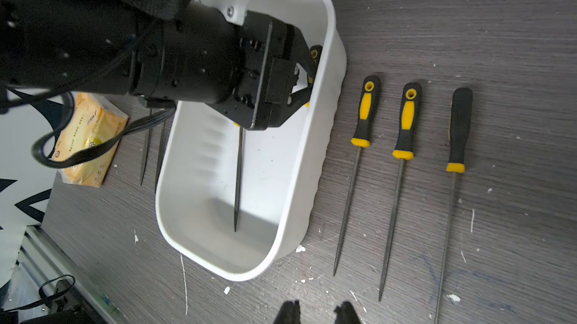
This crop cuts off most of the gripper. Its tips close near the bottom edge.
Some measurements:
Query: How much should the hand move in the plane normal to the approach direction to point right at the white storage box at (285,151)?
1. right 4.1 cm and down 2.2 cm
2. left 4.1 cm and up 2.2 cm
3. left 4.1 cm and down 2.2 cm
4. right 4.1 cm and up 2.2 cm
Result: 3
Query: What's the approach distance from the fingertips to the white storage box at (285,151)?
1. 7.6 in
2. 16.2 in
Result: 1
